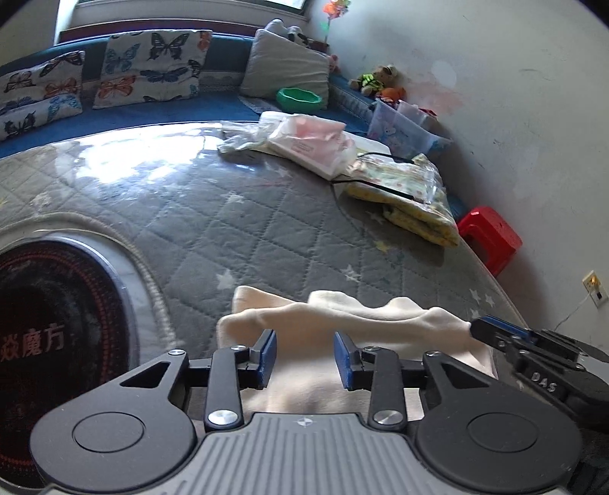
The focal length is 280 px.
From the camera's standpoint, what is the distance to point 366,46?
1.587 meters

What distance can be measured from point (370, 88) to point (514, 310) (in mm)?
1717

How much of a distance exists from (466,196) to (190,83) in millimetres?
1681

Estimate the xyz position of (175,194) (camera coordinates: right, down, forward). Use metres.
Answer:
(-0.147, -0.082, 0.288)

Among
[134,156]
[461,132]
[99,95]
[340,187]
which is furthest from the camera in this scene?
[461,132]

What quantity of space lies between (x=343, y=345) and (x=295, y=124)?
1.239 ft

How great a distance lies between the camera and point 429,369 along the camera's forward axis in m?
0.084

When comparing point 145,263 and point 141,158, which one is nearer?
point 145,263

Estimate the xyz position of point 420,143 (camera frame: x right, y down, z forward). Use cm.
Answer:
(59.7, -64.5, 129.1)

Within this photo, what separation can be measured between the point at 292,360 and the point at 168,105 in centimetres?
149.8

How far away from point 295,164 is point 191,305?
11.05 inches

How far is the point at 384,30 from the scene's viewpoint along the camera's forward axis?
142.3 cm

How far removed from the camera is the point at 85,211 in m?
0.230

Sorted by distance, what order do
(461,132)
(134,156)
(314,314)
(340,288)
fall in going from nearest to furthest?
(314,314)
(340,288)
(134,156)
(461,132)

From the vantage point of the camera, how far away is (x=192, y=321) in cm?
20.6

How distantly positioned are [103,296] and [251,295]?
129mm

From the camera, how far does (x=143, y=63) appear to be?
1022mm

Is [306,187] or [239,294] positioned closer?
[239,294]

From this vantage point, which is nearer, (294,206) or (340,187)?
(294,206)

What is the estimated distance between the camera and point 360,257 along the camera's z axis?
0.318 metres

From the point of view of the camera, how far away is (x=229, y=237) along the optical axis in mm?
274

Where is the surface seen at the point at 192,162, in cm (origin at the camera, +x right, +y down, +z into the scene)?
(-15.2, -14.0, 33.7)

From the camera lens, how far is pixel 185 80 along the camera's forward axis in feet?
3.983
